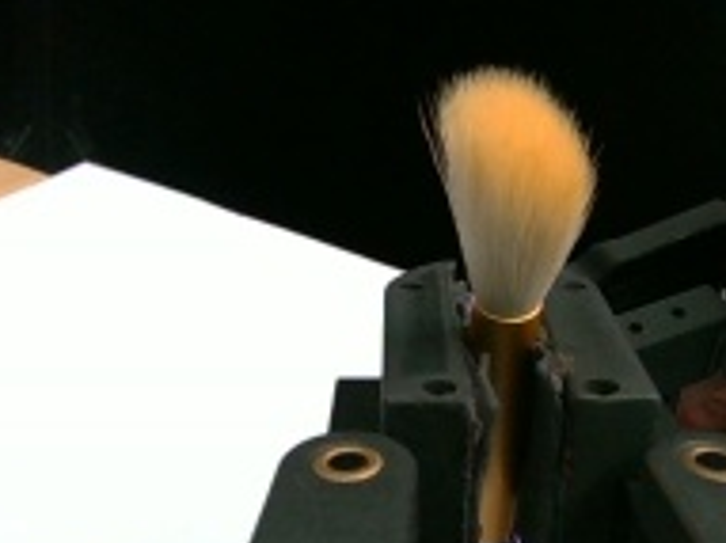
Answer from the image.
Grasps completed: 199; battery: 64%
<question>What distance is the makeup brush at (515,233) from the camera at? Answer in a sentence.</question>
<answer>The scene depth at the makeup brush at (515,233) is 8.5 cm.</answer>
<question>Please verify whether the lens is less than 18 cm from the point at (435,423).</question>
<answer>Yep.</answer>
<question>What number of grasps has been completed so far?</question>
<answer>So far, 199 grasps have been completed.</answer>
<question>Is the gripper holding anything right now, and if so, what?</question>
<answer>Yes, it is holding a fluffy brush by its handle.</answer>
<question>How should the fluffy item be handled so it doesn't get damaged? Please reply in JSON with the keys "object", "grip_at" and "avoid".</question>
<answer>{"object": "brush", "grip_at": "the handle, below the bristles", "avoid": "squashing or bending the soft bristles"}</answer>
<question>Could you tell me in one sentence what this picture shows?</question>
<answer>A soft, fluffy brush with pale bristles tinged orange stands upright between dark gripper jaws, with a bright white surface to the left and a black background.</answer>
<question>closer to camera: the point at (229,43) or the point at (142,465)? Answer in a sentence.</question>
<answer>Measured from the camera, the closer of the point at (229,43) and the point at (142,465) is the point at (142,465).</answer>
